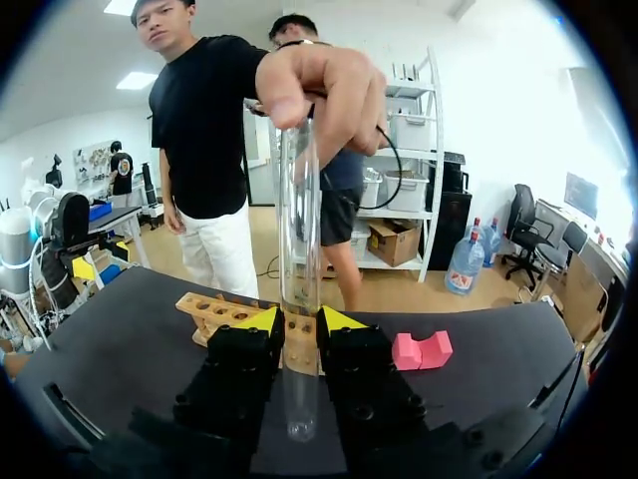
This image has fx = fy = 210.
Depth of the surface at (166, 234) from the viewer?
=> 277 cm
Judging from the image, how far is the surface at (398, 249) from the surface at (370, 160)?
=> 80 cm
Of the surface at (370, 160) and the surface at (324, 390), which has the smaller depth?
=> The surface at (324, 390)
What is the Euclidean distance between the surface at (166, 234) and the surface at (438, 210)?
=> 344 cm
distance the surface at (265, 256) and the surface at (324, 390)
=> 189 cm
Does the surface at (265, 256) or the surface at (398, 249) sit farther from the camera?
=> The surface at (265, 256)
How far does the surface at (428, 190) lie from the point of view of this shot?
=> 140 cm
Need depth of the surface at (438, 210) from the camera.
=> 125 cm
